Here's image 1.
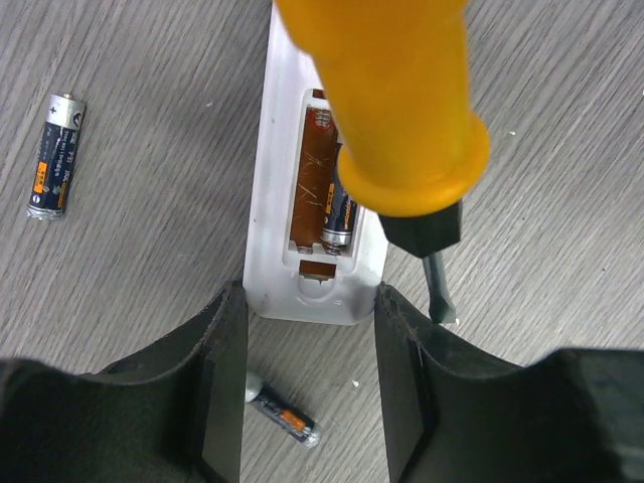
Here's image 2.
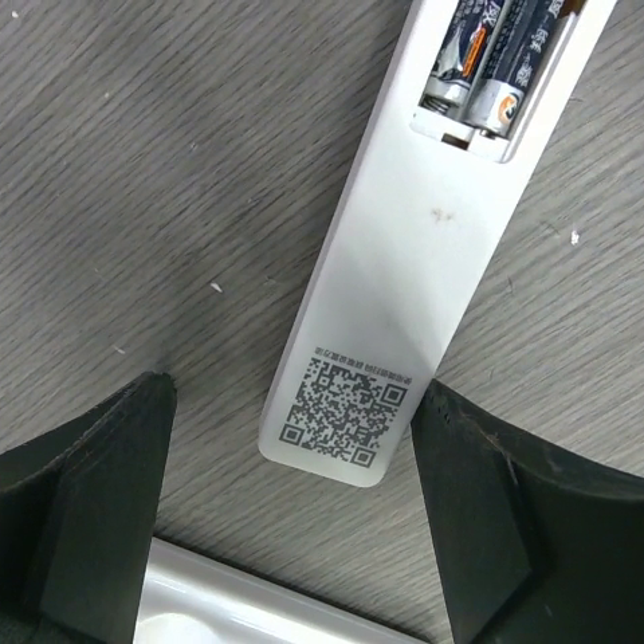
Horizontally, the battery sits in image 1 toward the left.
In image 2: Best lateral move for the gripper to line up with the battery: right.
